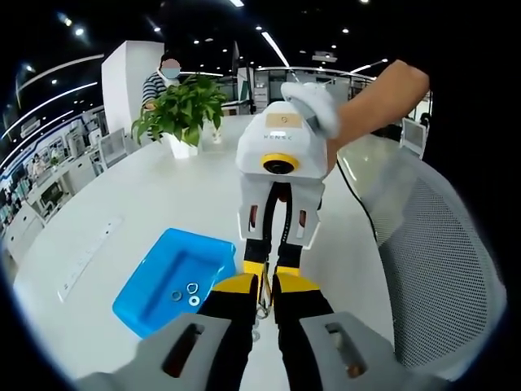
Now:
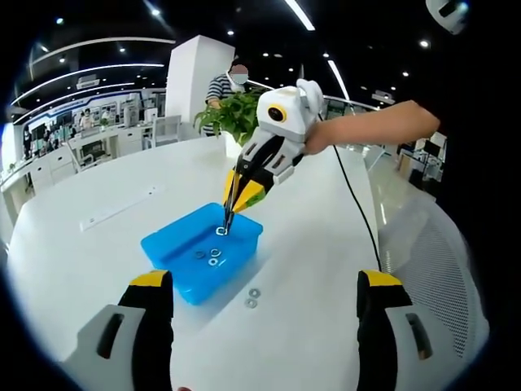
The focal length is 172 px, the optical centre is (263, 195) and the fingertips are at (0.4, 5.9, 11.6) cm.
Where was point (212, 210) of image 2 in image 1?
[172, 238]
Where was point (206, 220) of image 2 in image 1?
[170, 251]
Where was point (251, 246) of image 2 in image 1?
[228, 269]
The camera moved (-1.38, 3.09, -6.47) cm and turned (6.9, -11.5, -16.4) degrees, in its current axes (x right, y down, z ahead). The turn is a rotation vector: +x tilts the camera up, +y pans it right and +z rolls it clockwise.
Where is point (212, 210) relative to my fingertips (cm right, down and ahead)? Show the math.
Match in image 1: (172, 238)
Lens distortion: large, but it has little effect on this depth
Without the rotation = (172, 238) rotated by (-6.9, 11.5, 16.4) degrees = (200, 234)
Disparity in y = 234 - 210 = 24 px
Pixels from centre = 234 - 195 = 39 px
Depth = (focal length × move down - pixels from centre × move ahead) / disparity = (172 × 3.09 - 39 × (-6.47)) / 24 = (531.48 - (-252.33)) / 24 = 783.81 / 24 = 32.7 cm
Right of the camera ≈ -10.2 cm
Down from the camera ≈ 2.9 cm
Offset = (right, down, depth) - fingertips = (-10.2, 2.9, 32.7) - (0.4, 5.9, 11.6) = (-10.6, -3.0, 21.1) cm
Is that point where the fingertips would close? no
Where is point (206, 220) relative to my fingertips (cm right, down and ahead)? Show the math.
Match in image 1: (170, 251)
Lens distortion: too large to triangulate
Estimated depth ≈ 31.6 cm
Right of the camera ≈ -11.1 cm
Down from the camera ≈ 4.7 cm
Offset = (right, down, depth) - fingertips = (-11.1, 4.7, 31.6) - (0.4, 5.9, 11.6) = (-11.5, -1.2, 20.0) cm
Is that point where the fingertips would close? no
